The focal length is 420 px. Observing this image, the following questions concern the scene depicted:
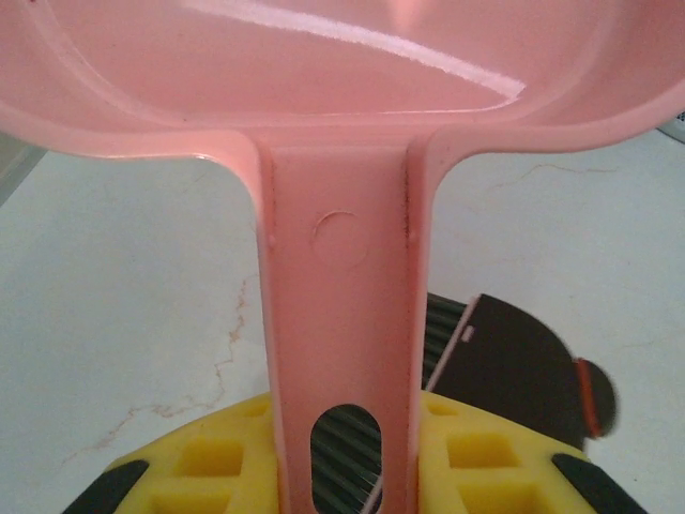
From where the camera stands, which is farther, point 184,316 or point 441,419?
point 184,316

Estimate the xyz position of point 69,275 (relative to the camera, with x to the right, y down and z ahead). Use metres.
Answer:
(-0.186, 0.013, 0.283)

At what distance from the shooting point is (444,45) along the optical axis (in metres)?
0.093

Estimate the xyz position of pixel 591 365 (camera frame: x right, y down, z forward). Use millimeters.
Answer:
(93, 41, 156)

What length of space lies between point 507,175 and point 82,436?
1.166 ft

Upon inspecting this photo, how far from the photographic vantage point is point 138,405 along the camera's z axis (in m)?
0.243

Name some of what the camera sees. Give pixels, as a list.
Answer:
- pink dustpan (343,129)

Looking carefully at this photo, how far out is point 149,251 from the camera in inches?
11.68

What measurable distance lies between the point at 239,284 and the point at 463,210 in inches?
7.19

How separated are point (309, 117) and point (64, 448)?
0.241 metres

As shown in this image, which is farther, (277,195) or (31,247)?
(31,247)

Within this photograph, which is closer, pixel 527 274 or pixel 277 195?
pixel 277 195

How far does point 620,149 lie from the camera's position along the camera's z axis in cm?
38.5

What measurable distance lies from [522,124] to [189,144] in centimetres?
6.9

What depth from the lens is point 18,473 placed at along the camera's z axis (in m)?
0.222

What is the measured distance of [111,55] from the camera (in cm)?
8.8

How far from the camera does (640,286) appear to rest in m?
0.309

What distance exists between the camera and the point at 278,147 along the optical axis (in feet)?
0.214
